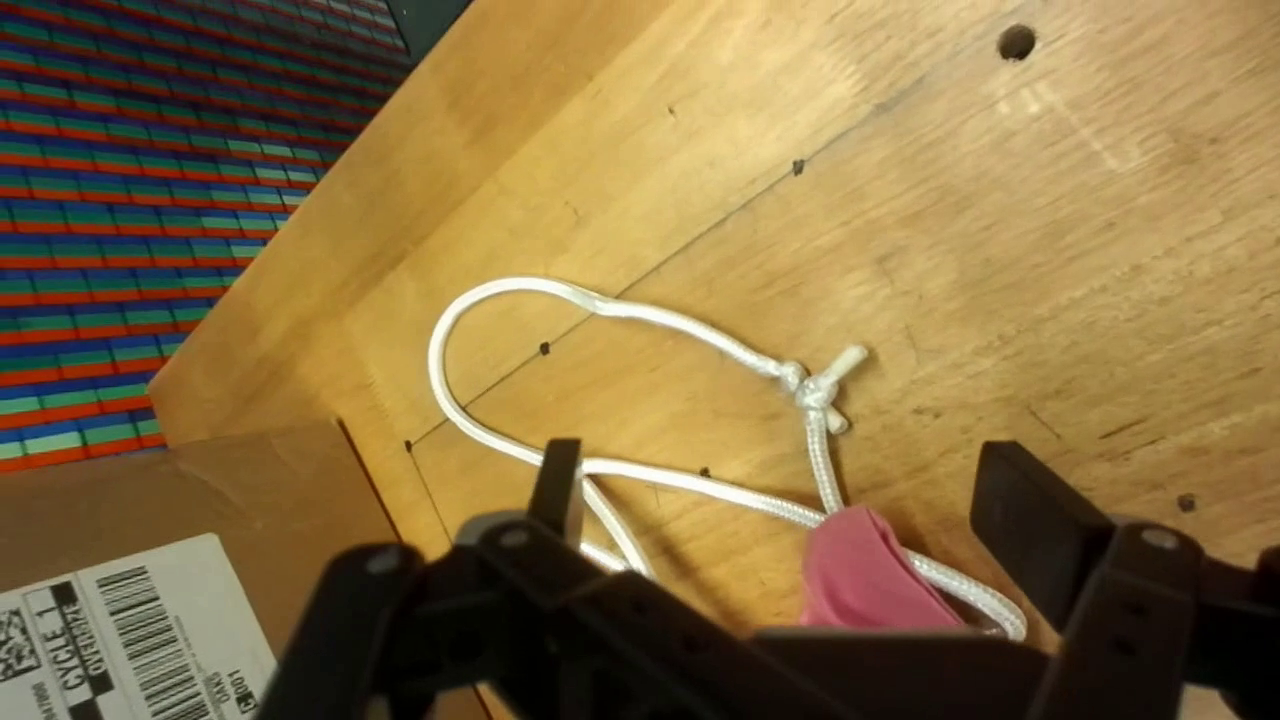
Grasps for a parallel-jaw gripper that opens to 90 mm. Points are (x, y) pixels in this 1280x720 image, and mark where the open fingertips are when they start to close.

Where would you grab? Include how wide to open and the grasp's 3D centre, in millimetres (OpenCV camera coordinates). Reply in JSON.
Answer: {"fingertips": [[597, 535], [646, 506]], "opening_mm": 28, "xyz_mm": [-9, 62, 292]}

